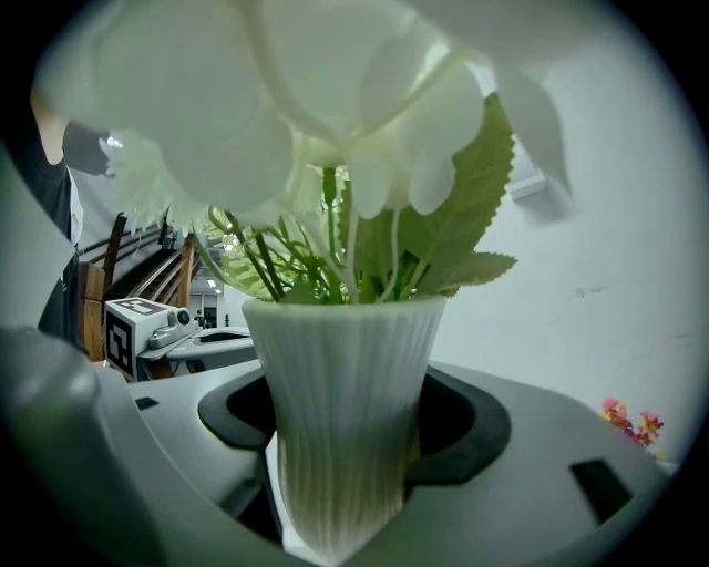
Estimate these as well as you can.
Camera distance of the surface at (415, 203)? Tell me briefly. -> About 0.051 m.
Can you measure the surface at (377, 264) to the surface at (444, 274)? Tell me briefly. -> Looks like 0.027 m.
Does this frame include the ribbed white vase? (Y/N) -> Y.
